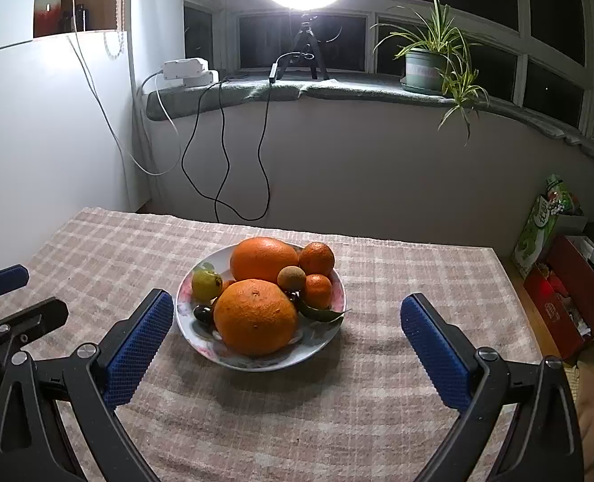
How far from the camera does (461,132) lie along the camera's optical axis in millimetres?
543

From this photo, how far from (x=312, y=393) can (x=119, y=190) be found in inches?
26.96

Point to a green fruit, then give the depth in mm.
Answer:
[206,284], 275 mm

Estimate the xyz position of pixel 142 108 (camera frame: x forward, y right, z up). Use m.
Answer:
(0.605, -0.424, 0.356)

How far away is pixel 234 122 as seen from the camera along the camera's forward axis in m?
0.594

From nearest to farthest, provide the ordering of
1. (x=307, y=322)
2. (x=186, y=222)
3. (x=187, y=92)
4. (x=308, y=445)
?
1. (x=308, y=445)
2. (x=307, y=322)
3. (x=186, y=222)
4. (x=187, y=92)

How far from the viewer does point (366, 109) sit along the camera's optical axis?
0.554 metres

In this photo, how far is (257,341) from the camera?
21.9 centimetres

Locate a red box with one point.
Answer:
(574, 290)

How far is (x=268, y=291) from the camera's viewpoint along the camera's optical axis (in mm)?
244

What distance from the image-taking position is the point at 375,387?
228mm

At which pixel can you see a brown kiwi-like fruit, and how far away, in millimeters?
(291, 278), 259 millimeters

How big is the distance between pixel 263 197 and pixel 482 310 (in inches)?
22.76

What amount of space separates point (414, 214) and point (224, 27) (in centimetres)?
121.0

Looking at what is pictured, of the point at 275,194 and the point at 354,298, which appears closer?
the point at 354,298

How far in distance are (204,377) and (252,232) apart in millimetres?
244

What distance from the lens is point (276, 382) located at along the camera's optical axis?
0.766 ft

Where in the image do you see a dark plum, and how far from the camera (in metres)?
(203, 313), 0.249 metres

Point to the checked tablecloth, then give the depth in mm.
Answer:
[264,415], 205 mm

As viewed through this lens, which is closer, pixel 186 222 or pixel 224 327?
pixel 224 327

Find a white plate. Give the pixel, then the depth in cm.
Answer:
(310,339), 25.1 cm

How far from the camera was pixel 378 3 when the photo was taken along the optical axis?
0.871 m

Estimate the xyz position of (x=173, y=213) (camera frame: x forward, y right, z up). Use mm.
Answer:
(791, -380, 79)
